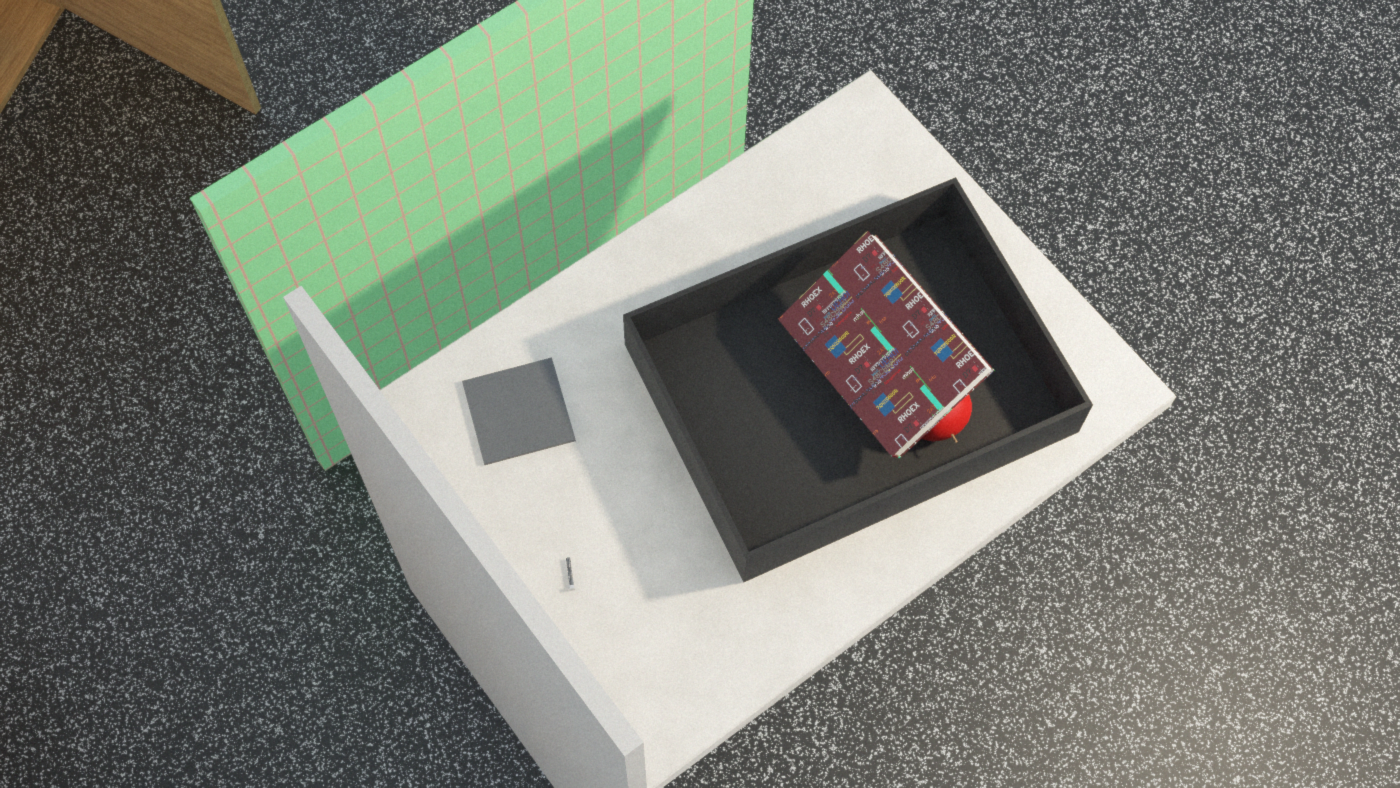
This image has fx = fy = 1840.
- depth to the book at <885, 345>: 1.91m
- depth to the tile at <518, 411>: 1.97m
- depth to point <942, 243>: 2.06m
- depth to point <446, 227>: 2.30m
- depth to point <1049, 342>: 1.93m
